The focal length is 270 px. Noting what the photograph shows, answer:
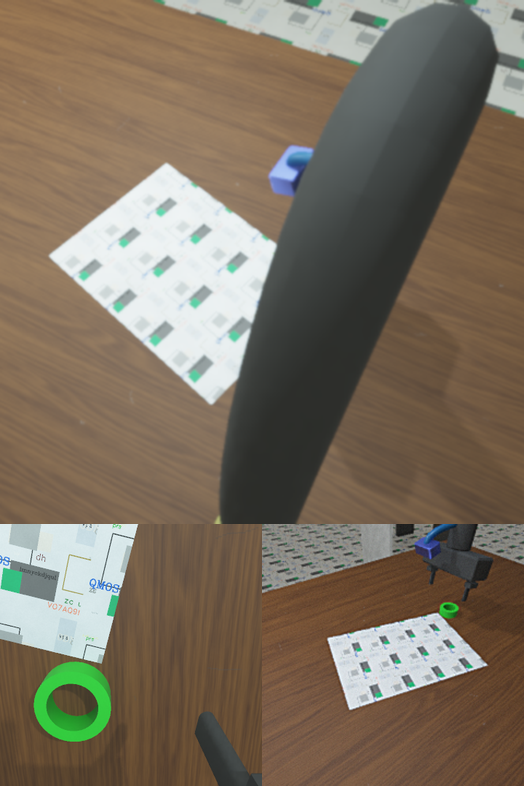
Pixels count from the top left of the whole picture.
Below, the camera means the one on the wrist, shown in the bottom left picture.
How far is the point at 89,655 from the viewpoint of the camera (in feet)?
0.562

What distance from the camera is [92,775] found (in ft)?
0.649

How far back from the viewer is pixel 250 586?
0.168 meters

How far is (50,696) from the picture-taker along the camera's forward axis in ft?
0.559

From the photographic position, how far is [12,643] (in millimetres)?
165

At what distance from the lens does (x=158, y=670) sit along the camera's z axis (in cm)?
17.8

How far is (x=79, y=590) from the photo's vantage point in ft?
0.523

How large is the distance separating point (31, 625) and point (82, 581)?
0.043 meters

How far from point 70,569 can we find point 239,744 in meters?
0.163

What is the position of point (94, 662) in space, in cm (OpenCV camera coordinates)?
(-2.4, 0.4, 17.3)

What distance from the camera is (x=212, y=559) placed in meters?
0.161

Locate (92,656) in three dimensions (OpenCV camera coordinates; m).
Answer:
(-0.025, 0.001, 0.172)

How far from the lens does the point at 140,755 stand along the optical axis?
0.642 feet

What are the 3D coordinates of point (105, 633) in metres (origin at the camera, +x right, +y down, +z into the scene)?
(-0.016, -0.014, 0.168)
